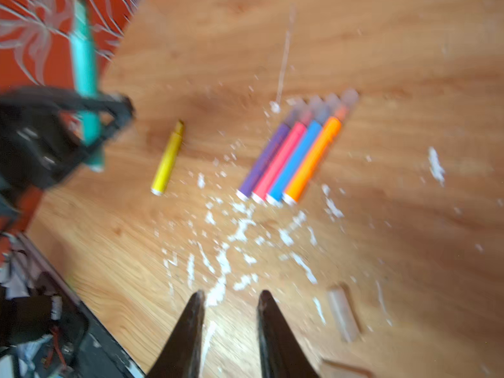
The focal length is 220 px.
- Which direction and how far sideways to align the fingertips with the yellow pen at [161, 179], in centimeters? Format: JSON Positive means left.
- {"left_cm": 10.4}
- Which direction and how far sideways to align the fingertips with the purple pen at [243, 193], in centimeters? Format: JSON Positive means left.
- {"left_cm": -1.8}
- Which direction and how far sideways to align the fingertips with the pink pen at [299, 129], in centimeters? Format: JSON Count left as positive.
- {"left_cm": -8.2}
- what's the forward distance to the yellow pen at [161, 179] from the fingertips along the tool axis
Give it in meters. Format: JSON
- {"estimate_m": 0.240}
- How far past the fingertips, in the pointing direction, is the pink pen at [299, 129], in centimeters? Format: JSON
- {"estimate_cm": 18.3}
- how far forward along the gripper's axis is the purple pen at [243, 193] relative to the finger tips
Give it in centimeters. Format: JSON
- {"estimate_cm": 16.2}
